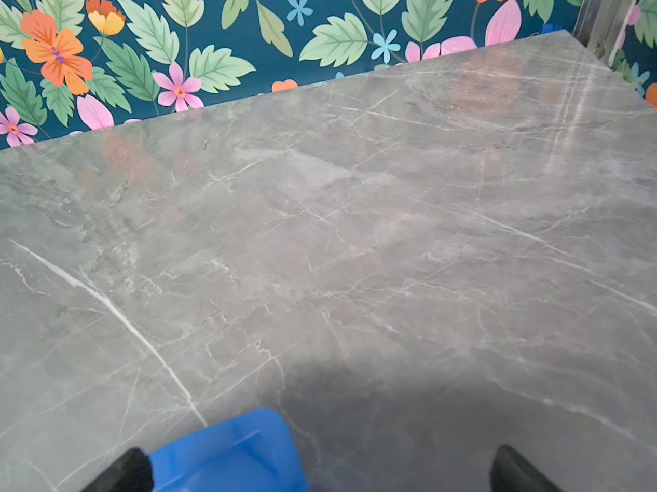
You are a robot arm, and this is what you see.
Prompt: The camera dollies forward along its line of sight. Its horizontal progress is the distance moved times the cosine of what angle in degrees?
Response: 46°.

